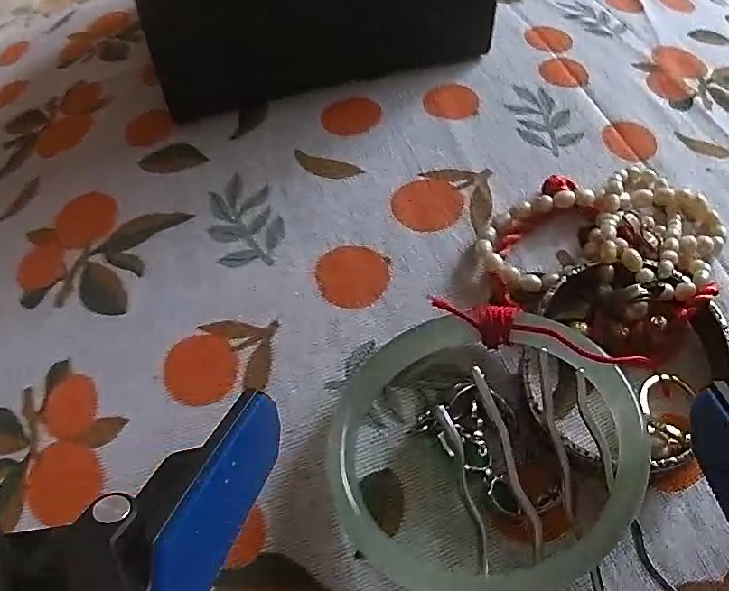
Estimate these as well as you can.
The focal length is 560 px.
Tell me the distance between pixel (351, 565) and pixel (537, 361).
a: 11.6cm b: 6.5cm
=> b
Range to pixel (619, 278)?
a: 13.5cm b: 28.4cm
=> a
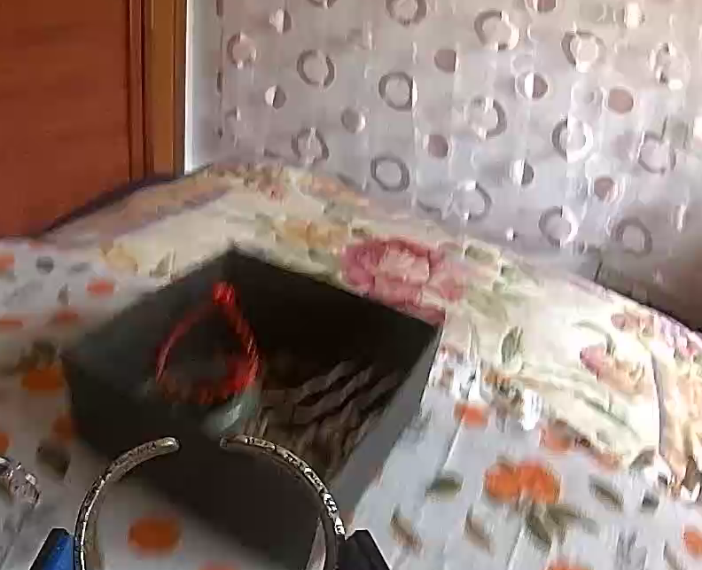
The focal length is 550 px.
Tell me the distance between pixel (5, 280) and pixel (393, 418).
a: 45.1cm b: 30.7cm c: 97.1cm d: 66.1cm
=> b
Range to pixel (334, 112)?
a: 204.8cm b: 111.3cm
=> a
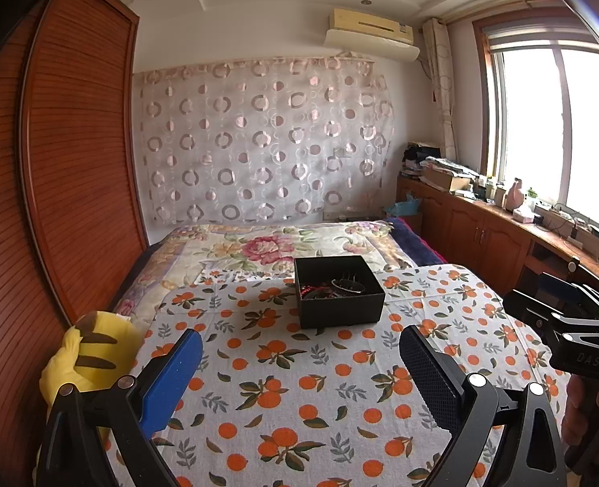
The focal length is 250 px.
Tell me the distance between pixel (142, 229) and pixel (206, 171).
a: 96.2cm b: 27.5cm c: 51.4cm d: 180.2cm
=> a
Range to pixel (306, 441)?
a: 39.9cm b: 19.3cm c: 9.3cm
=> b
